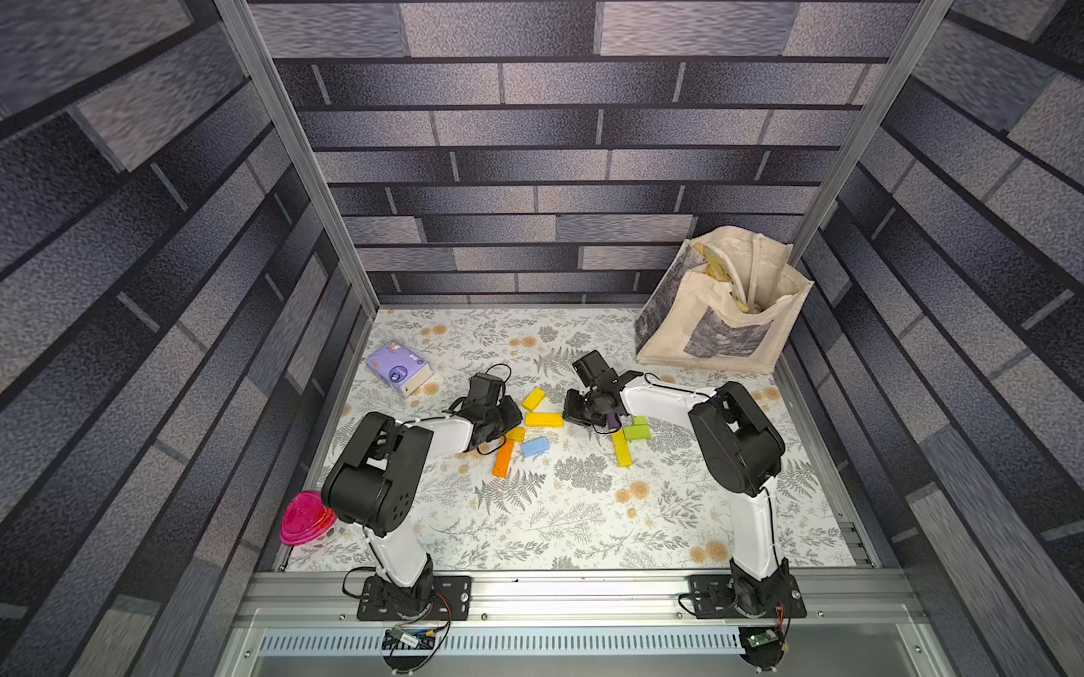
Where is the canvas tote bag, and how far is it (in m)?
(720, 298), 0.889 m
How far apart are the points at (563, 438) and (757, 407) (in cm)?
49.0
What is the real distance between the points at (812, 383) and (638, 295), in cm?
51.5
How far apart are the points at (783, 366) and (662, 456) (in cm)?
50.2
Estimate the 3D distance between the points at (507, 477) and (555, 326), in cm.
46.3
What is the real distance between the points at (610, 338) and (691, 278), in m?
0.322
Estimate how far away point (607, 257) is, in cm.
114.6
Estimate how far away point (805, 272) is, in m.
1.076
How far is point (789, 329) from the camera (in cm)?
96.4
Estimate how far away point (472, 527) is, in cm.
83.8
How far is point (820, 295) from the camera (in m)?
1.017
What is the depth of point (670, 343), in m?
1.042
